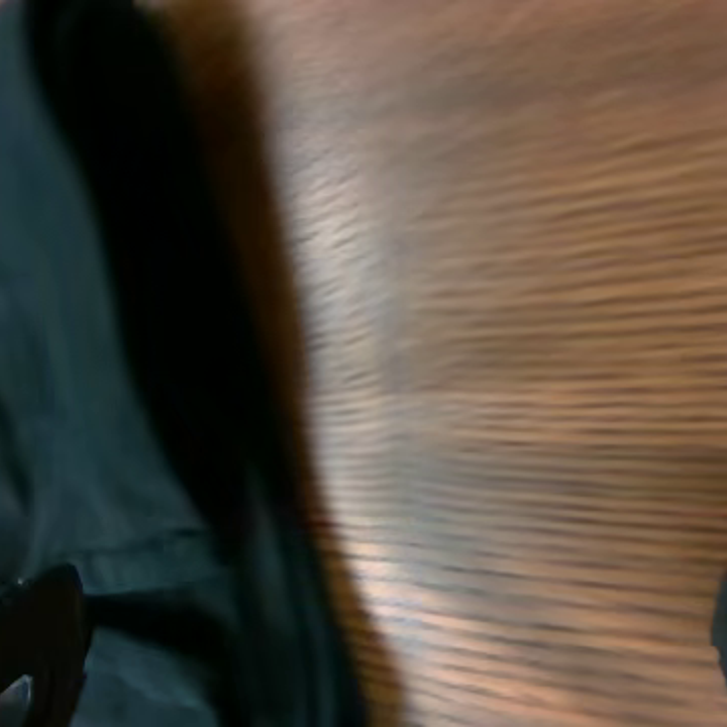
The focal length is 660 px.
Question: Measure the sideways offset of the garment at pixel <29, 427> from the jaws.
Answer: Left 85 mm.

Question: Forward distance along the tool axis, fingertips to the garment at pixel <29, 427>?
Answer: Approx. 51 mm.

